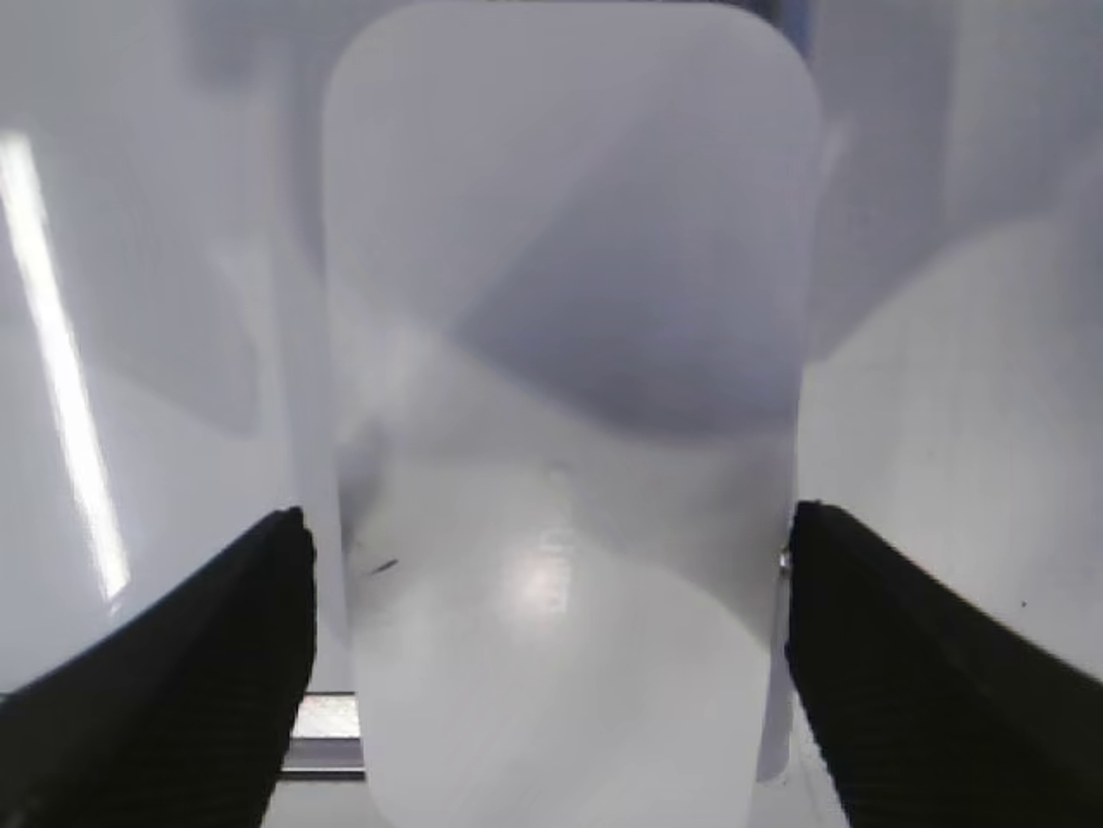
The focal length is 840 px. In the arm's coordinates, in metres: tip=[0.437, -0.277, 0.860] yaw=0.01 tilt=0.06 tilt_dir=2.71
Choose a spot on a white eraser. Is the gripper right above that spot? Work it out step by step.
White eraser: pixel (571, 432)
Where the gripper would land: (547, 560)
Gap right in the image ≈ 0.003 m
Gap up in the image ≈ 0.022 m
Image right, in the arm's axes = (cos(yaw), sin(yaw)) = (cos(0.01), sin(0.01)) = (1.000, 0.010)
Image up, in the arm's axes = (-sin(yaw), cos(yaw)) = (-0.010, 1.000)
Move = gap right * image right + gap up * image up = 0.003 * (1.000, 0.010) + 0.022 * (-0.010, 1.000) = (0.003, 0.022) m
Target = tip + move = (0.437, -0.277) + (0.003, 0.022) = (0.440, -0.255) m
Distance to move = sqrt(0.003^2 + 0.022^2) = 0.022 m
Lined up (within 0.02 m)? 0.022 >= 0.02, so no
